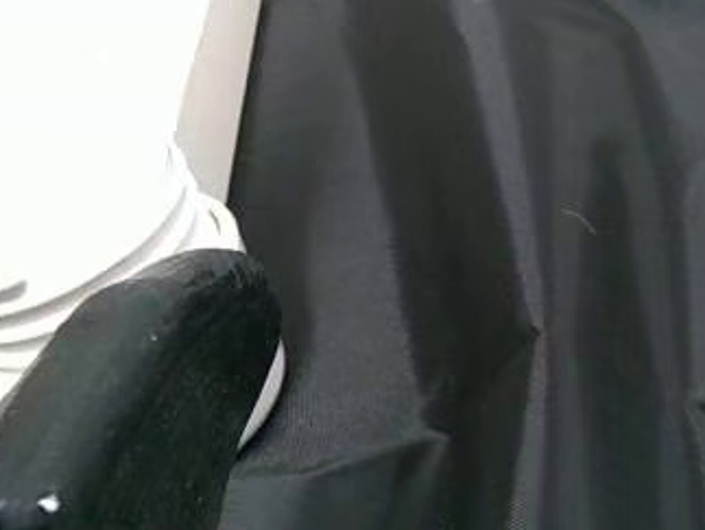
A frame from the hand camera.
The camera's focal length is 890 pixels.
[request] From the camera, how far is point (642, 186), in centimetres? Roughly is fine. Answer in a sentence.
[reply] The distance between the lens and point (642, 186) is 21 centimetres.
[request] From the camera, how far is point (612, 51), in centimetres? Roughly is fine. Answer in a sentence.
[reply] The distance between the lens and point (612, 51) is 26 centimetres.
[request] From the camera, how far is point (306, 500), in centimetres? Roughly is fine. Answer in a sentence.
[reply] The distance between the lens and point (306, 500) is 18 centimetres.
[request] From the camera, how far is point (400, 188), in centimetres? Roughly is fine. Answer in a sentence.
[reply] The distance between the lens and point (400, 188) is 25 centimetres.
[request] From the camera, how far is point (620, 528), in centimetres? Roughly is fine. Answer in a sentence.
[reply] The distance between the lens and point (620, 528) is 15 centimetres.
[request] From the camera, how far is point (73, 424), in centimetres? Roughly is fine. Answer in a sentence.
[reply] The distance between the lens and point (73, 424) is 7 centimetres.
